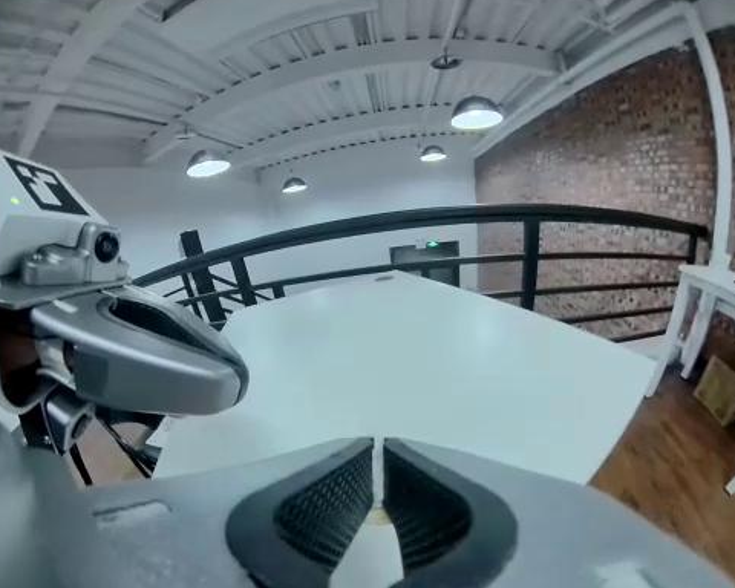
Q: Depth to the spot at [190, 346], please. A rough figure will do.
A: 0.11m
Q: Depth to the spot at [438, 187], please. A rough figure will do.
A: 4.96m
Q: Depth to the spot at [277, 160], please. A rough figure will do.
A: 4.88m
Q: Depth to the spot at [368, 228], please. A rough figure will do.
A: 0.99m
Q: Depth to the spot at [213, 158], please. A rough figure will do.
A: 2.20m
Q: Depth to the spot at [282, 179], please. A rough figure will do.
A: 5.23m
